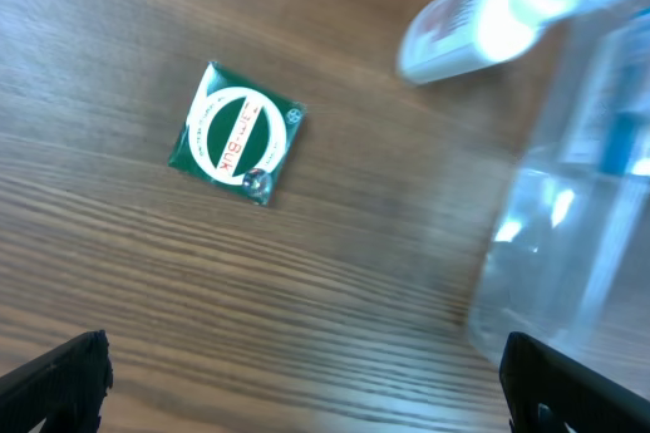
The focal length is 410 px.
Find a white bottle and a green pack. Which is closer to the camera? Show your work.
White bottle: at (476, 29), depth: about 19.0 cm
Green pack: at (245, 119), depth: about 23.2 cm
Comparison: 19.0 < 23.2
Answer: white bottle
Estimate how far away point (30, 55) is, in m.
0.224
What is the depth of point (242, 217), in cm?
26.7
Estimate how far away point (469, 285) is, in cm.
32.1
